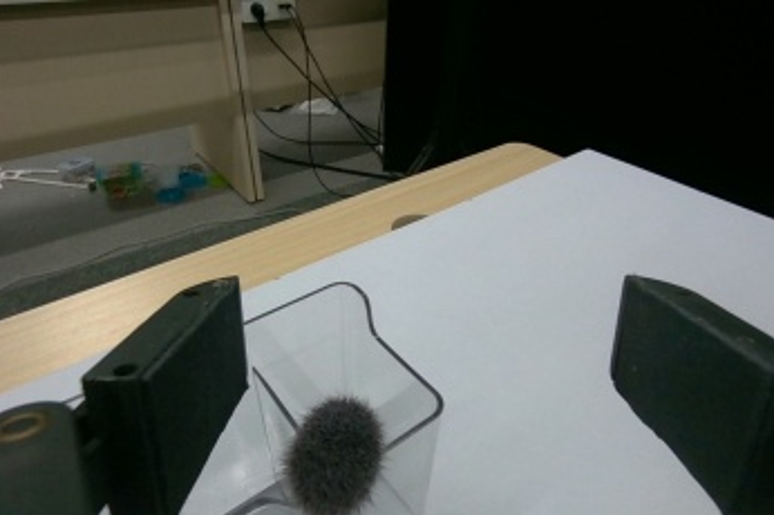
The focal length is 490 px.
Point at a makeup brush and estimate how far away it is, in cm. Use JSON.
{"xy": [334, 453], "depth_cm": 10.2}
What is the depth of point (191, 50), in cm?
140.4
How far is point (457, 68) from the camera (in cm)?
129.0
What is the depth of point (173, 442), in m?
0.070
